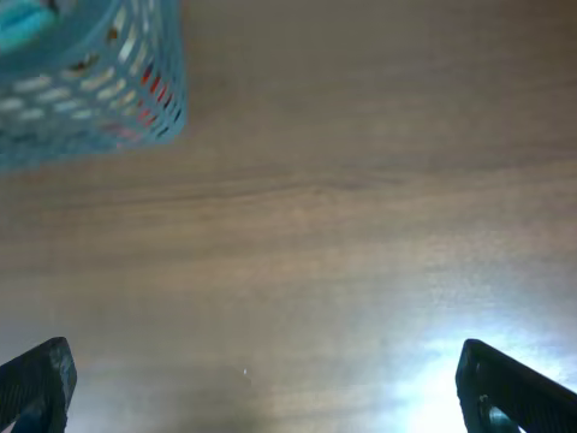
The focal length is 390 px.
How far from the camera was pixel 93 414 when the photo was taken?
0.454 m

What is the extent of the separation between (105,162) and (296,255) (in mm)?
268

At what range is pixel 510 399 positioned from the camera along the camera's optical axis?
0.077 metres

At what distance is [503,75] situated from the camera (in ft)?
1.541

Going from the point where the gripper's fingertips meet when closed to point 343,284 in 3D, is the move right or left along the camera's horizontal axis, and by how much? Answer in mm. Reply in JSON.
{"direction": "right", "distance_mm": 68}

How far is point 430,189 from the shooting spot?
461 mm

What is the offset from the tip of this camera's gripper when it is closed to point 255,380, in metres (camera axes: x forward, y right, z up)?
(0.355, -0.033, -0.155)

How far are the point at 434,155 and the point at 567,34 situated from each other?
0.212 m

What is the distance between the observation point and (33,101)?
26.6cm

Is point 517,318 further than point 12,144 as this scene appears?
Yes

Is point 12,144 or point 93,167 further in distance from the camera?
point 93,167

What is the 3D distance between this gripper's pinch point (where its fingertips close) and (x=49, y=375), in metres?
0.048

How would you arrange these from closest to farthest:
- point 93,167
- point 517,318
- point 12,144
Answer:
point 12,144 → point 517,318 → point 93,167

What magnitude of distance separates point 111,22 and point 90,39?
0.66 inches

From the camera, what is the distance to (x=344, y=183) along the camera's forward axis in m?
0.466

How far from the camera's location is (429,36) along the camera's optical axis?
1.569 feet

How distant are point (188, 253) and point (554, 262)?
16.44 inches

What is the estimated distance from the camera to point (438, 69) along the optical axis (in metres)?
0.474

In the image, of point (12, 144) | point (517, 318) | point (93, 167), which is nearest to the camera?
point (12, 144)

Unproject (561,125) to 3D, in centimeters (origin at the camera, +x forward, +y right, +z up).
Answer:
(46.1, 31.3, 10.4)

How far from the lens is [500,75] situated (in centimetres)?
47.0

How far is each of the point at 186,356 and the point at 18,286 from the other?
0.234 metres

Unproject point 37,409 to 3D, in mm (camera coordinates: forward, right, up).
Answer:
(78, -53, -40)

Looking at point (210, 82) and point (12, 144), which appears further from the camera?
point (210, 82)

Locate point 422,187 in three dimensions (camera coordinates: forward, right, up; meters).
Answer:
(0.462, 0.155, 0.034)

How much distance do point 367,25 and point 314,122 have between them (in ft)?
0.451

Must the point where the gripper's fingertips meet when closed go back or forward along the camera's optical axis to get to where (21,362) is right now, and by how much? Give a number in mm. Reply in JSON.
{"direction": "back", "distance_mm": 20}
